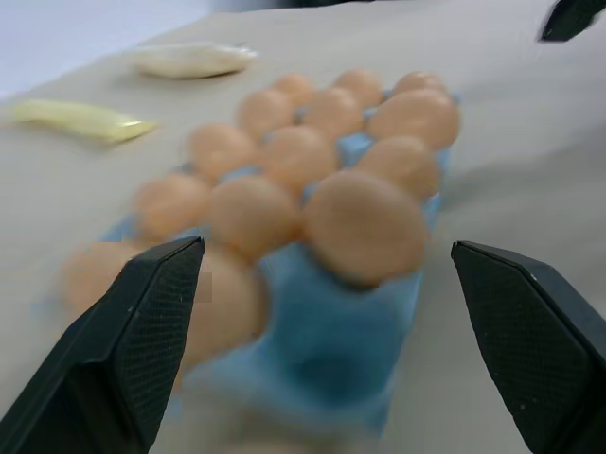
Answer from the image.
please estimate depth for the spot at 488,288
85 millimeters
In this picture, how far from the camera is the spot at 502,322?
79 millimeters
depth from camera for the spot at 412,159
169 millimeters
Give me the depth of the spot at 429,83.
251 millimeters
